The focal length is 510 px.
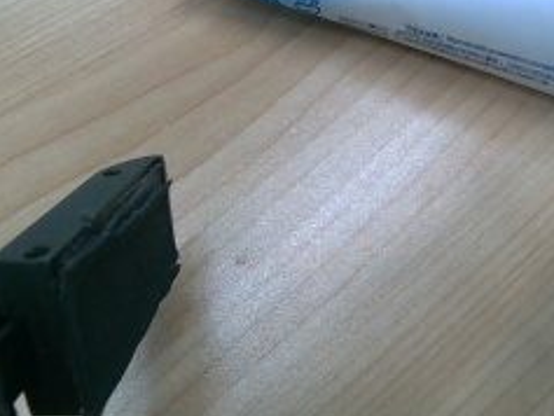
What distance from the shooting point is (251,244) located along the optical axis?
4.64 inches

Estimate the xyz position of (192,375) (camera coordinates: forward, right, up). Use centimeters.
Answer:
(10.8, -1.7, -3.4)

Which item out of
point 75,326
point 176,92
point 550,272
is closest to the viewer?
point 75,326

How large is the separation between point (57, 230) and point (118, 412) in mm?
49

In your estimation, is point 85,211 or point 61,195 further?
point 61,195

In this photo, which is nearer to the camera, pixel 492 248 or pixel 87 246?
pixel 87 246

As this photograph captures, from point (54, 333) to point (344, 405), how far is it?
59 mm

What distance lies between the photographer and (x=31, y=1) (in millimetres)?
148

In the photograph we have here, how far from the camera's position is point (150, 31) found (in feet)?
0.47

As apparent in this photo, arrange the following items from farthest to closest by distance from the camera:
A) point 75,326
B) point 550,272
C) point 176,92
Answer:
point 176,92
point 550,272
point 75,326

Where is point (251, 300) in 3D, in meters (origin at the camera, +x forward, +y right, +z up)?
(0.113, -0.005, -0.020)

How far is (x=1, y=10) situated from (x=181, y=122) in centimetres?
6.3

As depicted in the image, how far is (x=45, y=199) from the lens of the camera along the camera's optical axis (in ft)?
0.41

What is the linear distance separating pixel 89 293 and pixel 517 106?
114 millimetres

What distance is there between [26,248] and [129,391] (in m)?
0.05

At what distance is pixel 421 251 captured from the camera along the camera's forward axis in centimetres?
11.5

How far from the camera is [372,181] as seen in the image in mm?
123

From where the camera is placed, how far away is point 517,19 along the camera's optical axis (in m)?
0.11

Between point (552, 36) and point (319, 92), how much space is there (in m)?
0.06

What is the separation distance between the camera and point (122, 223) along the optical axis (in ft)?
0.27

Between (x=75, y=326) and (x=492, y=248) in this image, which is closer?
(x=75, y=326)

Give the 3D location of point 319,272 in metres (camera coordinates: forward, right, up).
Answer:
(0.115, 0.010, -0.014)

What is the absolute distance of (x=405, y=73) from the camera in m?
0.14
